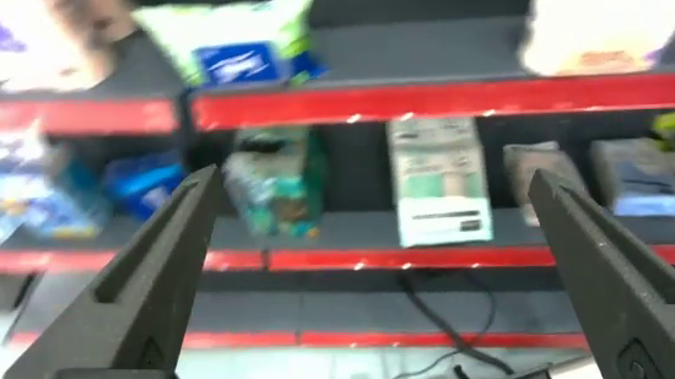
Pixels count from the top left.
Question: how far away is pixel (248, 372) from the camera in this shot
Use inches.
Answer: ~45.3 in

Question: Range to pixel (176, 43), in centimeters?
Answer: ~45.7 cm

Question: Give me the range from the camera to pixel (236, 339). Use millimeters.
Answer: ~1042 mm

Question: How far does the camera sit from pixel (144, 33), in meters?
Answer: ~0.604 m

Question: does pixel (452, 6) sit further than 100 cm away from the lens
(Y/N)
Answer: N

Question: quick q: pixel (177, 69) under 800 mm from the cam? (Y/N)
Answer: Y

